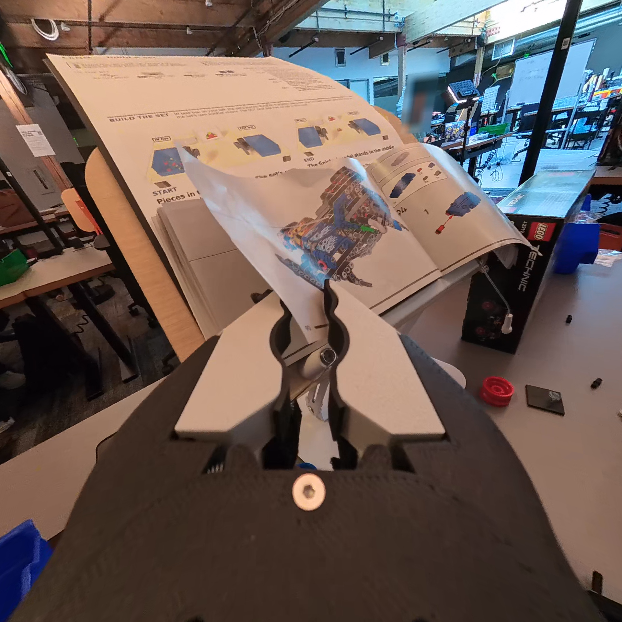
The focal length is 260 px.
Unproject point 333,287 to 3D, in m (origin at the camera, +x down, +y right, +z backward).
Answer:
(-0.011, 0.011, -0.123)

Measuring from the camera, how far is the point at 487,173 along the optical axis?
3993 millimetres

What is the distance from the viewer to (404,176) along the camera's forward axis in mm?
232

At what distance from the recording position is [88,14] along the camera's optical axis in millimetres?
3880

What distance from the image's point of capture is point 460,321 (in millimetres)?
446

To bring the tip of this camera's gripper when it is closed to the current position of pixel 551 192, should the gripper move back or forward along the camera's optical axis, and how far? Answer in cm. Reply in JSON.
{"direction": "forward", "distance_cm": 18.8}

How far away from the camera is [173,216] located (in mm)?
162

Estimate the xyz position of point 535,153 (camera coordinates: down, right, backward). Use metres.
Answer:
(-0.735, 1.047, -1.214)

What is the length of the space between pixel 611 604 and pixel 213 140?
0.426m

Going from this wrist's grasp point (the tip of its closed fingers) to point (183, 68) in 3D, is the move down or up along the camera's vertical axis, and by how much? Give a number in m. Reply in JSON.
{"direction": "up", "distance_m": 0.241}

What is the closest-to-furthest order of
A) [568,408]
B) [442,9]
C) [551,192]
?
1. [568,408]
2. [551,192]
3. [442,9]

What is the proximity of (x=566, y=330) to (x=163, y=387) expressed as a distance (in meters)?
0.533

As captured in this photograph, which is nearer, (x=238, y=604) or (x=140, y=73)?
(x=238, y=604)

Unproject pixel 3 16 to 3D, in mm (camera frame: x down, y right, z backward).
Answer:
(-4199, -4384, -3723)

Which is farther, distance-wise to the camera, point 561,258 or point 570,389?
point 561,258

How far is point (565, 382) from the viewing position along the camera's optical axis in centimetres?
32.3

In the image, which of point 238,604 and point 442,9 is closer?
point 238,604

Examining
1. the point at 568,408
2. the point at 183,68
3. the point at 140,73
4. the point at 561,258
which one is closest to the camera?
the point at 140,73

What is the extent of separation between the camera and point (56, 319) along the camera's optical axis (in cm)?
144.3

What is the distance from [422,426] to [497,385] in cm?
32.9

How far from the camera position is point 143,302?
1.152m

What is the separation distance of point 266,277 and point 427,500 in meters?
0.086

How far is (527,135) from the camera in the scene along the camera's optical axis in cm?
442.3

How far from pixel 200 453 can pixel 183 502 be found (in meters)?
0.012

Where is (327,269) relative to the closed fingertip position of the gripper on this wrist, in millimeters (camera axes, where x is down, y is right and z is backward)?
(-13, 11, -28)

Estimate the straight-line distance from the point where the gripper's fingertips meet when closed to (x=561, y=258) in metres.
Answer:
0.595

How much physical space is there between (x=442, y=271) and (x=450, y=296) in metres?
0.334
